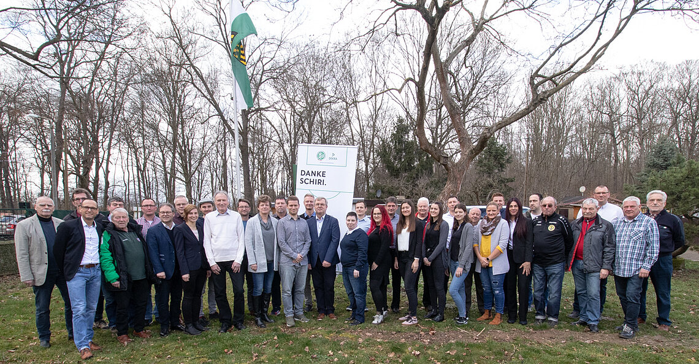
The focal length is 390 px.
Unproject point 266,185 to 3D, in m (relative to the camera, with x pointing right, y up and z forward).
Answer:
(-6.66, -0.29, 31.16)

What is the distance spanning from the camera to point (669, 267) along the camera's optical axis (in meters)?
5.45

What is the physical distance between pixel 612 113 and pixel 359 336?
36406 mm

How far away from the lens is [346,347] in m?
4.81

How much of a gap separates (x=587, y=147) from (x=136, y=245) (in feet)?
121

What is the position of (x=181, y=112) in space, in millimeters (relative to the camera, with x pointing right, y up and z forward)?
(-11252, 4673, 26000)

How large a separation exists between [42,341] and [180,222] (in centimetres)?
217

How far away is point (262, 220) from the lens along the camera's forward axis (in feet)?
19.2

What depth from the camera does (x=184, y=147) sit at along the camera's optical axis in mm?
26859

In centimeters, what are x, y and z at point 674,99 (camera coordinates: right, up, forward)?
(2641, 668, 3164)

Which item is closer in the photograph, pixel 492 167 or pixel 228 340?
pixel 228 340

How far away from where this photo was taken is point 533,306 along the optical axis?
6566 mm

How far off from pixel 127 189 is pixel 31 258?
3494 centimetres

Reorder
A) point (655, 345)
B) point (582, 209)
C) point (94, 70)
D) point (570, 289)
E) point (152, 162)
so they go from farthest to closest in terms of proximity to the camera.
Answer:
1. point (152, 162)
2. point (94, 70)
3. point (570, 289)
4. point (582, 209)
5. point (655, 345)

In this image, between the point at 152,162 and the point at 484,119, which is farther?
the point at 152,162

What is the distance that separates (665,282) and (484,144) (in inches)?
237

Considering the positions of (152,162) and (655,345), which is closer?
(655,345)

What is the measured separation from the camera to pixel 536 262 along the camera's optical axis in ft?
18.6

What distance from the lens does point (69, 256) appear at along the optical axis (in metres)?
4.59

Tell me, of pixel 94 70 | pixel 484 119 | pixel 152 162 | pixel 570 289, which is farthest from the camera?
pixel 152 162

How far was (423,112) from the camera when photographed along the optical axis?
35.9ft

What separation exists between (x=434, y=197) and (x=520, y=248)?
64.6 ft

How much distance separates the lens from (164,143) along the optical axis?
28.2m
